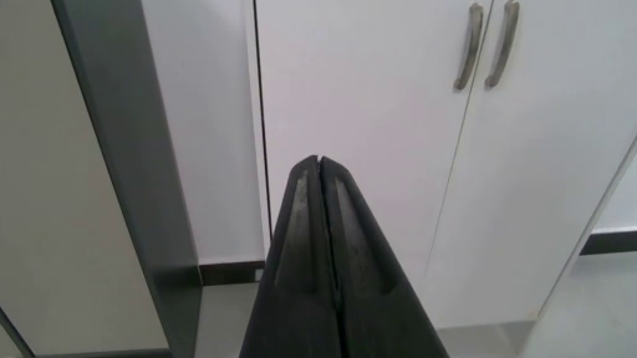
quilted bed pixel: quilted bed not visible
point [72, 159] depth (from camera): 42.9 cm
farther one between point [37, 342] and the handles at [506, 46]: point [37, 342]
